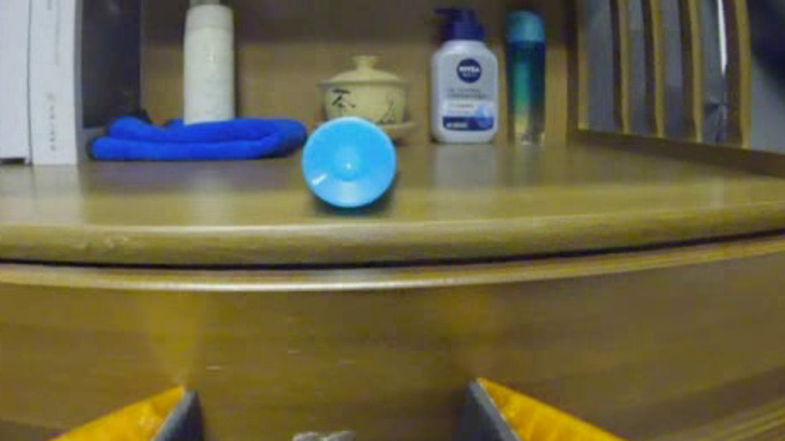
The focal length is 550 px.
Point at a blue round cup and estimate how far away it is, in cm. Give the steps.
Location: (349, 159)
Edges: (302, 163), (395, 163)
Apparent span = 395 - 302 = 93 px
Actual span ≈ 3.1 cm
Distance = focal length × actual span / apparent span = 550 × 3.1 / 93 = 18.3 cm
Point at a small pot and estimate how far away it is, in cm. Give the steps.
Location: (363, 94)
Edges: (322, 91), (406, 91)
Apparent span = 406 - 322 = 84 px
Actual span ≈ 6.7 cm
Distance = focal length × actual span / apparent span = 550 × 6.7 / 84 = 43.9 cm
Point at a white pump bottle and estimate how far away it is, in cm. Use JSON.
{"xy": [205, 82], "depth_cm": 44.2}
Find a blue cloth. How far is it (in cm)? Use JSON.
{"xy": [242, 137], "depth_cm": 36.0}
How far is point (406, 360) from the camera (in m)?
0.144
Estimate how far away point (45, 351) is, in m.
0.139
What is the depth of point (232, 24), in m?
0.451
